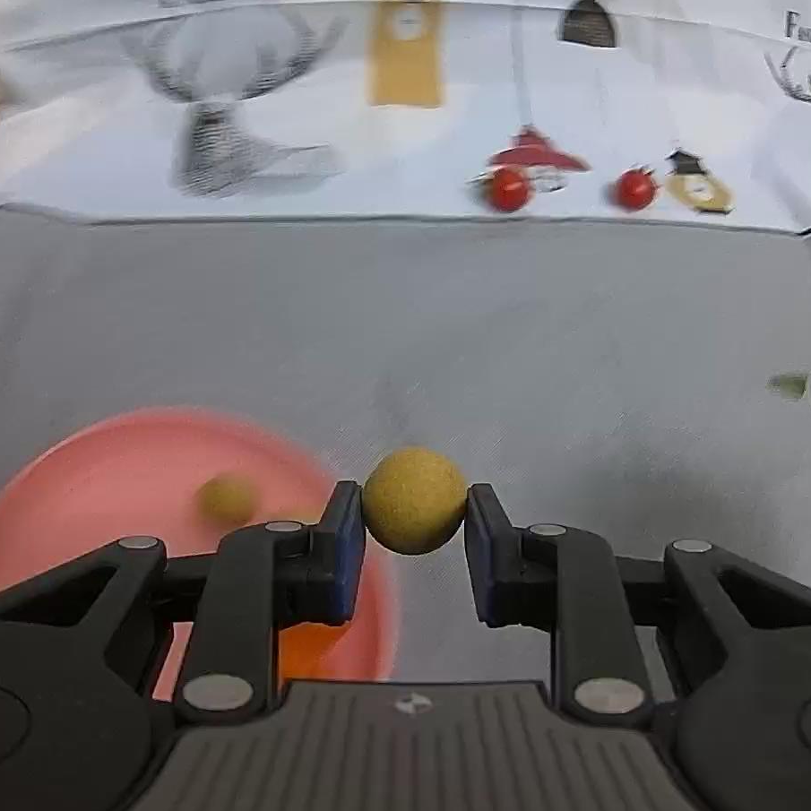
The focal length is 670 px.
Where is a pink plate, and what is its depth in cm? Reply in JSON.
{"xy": [94, 481], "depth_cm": 29.8}
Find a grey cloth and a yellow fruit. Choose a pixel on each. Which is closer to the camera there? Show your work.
Grey cloth: at (526, 322), depth ≈ 40.8 cm
Yellow fruit: at (414, 512), depth ≈ 13.8 cm
Compare the depths: 13.8 < 40.8
Closer: yellow fruit
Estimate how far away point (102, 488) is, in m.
0.30
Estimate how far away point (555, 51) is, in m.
0.55
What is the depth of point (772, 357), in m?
0.41
